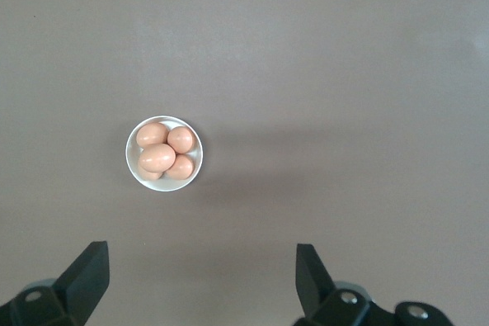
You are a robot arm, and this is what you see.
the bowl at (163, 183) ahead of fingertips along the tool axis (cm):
34
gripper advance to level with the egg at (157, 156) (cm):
31
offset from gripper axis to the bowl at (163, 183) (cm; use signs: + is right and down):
(-9, 6)
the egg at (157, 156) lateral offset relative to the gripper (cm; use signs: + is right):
-9
